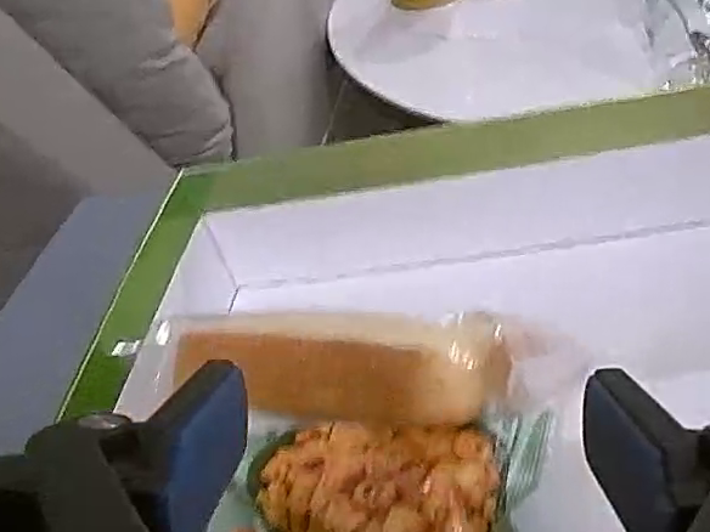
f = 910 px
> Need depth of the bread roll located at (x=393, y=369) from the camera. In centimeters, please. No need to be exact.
Somewhere near 26 cm.
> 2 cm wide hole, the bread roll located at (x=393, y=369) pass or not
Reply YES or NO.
NO.
